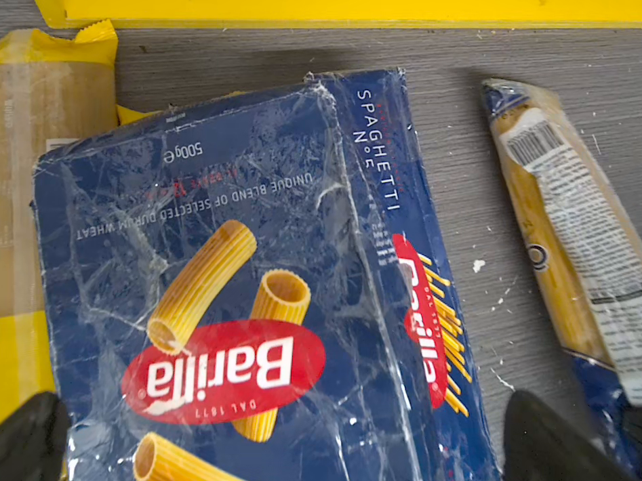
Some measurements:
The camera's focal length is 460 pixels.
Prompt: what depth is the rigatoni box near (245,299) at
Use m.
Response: ~0.193 m

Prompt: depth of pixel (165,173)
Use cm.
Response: ~19.3 cm

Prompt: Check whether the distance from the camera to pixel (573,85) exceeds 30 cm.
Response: Yep

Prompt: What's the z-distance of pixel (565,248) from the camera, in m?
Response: ~0.319 m

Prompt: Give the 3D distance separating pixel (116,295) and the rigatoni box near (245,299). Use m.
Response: ~0.058 m

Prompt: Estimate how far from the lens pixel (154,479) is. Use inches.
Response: ~7.8 in

